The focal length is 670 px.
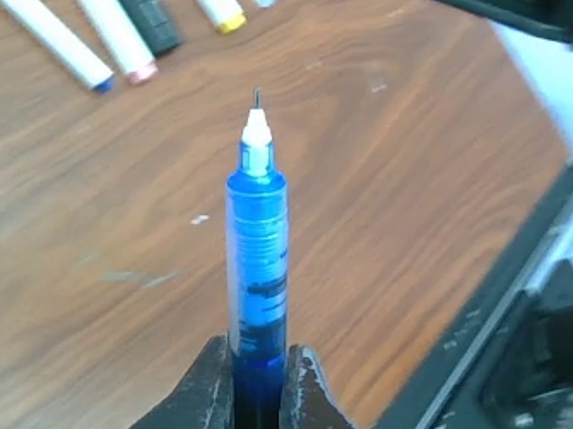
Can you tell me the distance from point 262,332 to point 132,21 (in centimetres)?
31.4

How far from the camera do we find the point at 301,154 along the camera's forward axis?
0.44 m

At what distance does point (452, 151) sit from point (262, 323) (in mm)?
467

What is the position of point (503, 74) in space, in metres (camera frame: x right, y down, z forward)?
(0.211, -0.136, 0.650)

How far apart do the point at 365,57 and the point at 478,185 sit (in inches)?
5.65

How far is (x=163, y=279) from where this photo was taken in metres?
0.35

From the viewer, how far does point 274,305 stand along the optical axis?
10.8 cm

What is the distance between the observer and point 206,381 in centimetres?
11.7

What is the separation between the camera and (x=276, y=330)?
0.362 feet

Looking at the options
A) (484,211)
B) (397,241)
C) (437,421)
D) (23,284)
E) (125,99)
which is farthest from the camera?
(484,211)

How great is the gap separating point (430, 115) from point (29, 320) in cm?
36.3

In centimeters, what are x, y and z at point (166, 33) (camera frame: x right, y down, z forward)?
(-6.8, -10.4, 38.9)

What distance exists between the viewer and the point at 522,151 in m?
0.62

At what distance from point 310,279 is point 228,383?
0.954 ft

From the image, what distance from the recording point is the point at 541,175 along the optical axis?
62.8cm

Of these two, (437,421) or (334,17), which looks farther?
(334,17)

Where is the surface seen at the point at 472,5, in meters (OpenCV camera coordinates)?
(0.046, -0.051, 0.166)

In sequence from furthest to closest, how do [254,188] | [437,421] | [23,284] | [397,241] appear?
[397,241], [437,421], [23,284], [254,188]

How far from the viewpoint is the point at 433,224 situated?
50.1cm

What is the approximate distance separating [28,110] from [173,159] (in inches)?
3.16

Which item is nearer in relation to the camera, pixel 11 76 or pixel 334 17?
pixel 11 76

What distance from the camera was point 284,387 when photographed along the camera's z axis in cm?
11.8

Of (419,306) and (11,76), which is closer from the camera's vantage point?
(11,76)
